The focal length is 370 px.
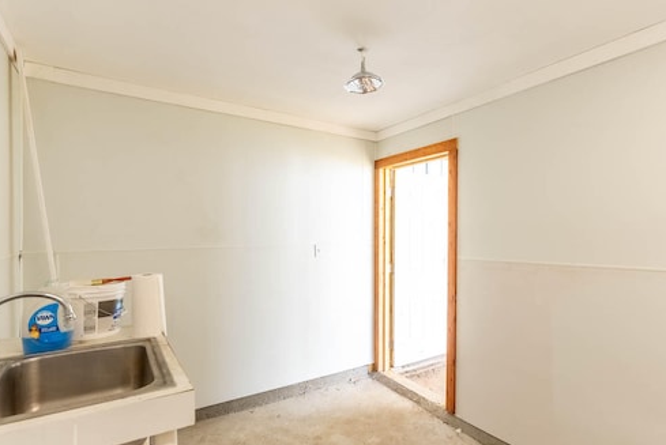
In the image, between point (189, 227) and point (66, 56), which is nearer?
point (66, 56)

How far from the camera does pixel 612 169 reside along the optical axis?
5.62 feet

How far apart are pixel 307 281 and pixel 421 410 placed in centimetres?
138

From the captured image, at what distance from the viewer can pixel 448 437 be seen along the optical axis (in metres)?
2.36

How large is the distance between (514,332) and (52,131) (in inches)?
119

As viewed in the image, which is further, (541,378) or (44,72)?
(44,72)

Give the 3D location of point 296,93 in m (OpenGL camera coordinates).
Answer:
(-0.23, 0.88, -2.62)

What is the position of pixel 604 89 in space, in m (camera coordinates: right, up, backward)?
(1.39, 0.68, -1.76)

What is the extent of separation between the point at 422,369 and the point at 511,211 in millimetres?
2101

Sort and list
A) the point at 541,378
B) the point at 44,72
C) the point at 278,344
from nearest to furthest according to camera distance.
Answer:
the point at 541,378
the point at 44,72
the point at 278,344

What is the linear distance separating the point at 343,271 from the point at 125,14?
2302 millimetres

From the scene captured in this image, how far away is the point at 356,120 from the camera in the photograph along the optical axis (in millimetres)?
3189

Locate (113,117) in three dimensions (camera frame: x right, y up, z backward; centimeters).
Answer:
(-136, 66, -254)

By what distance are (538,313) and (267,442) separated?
190cm

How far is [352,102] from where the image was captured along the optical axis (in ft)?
9.05

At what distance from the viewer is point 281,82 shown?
96.2 inches

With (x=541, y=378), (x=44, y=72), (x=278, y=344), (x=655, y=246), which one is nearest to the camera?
(x=655, y=246)

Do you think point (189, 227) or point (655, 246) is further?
point (189, 227)

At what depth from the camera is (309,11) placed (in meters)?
1.67

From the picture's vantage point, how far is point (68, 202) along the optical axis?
2.42 m

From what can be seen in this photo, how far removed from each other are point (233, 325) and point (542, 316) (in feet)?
7.02

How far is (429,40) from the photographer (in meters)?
1.84

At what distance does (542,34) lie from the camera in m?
1.73
